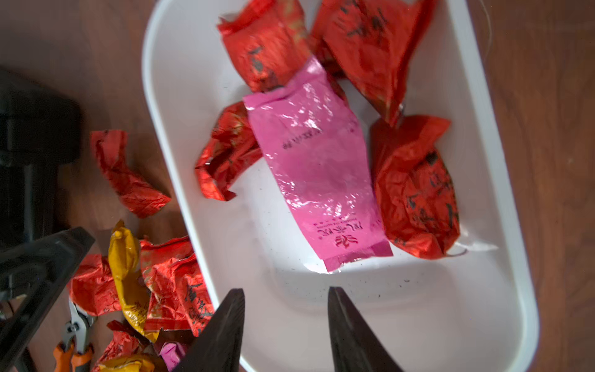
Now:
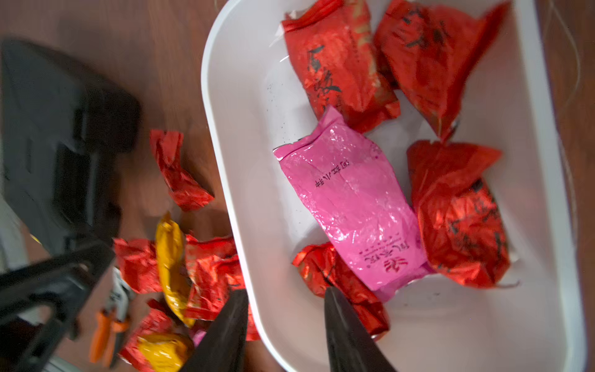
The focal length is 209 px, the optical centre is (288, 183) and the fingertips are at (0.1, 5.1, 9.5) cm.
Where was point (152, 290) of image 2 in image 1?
[111, 310]
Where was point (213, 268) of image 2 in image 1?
[172, 272]
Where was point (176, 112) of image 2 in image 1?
[121, 113]
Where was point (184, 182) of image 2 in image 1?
[134, 184]
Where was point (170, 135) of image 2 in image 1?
[112, 134]
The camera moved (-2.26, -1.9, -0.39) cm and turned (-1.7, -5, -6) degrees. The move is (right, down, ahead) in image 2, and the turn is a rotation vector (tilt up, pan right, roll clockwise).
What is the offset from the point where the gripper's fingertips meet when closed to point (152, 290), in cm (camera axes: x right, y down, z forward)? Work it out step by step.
Match in image 1: (111, 310)
Lens distortion: small
Without the rotation = (111, 310) rotated by (1.7, 5, 6) degrees = (132, 277)
Parallax in x = 132 - 152 = -20 px
Pixels from centre = 132 - 288 = -156 px
Depth = (focal length · move right - pixels from centre · move ahead) / parallax = (209 · (-2.26) - (-156) · (-0.39)) / (-20) = (-472.34 - 60.84) / (-20) = -533.18 / (-20) = 26.7 cm
Right of the camera ≈ -17.5 cm
Down from the camera ≈ 12.8 cm
From the fingertips = (right, down, depth) - fingertips = (-17.5, 12.8, 26.7) - (0.1, 5.1, 9.5) = (-17.6, 7.7, 17.2) cm
Between the fingers? no
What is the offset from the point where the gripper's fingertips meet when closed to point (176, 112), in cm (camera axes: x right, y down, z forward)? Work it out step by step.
Match in image 1: (121, 113)
Lens distortion: small
Without the rotation = (121, 113) rotated by (1.7, 5, 6) degrees = (155, 95)
Parallax in x = 155 - 176 = -21 px
Pixels from centre = 155 - 288 = -133 px
Depth = (focal length · move right - pixels from centre · move ahead) / parallax = (209 · (-2.26) - (-133) · (-0.39)) / (-21) = (-472.34 - 51.87) / (-21) = -524.21 / (-21) = 25.0 cm
Right of the camera ≈ -13.5 cm
Down from the camera ≈ -7.9 cm
From the fingertips = (right, down, depth) - fingertips = (-13.5, -7.9, 25.0) - (0.1, 5.1, 9.5) = (-13.6, -13.0, 15.5) cm
Between the fingers? no
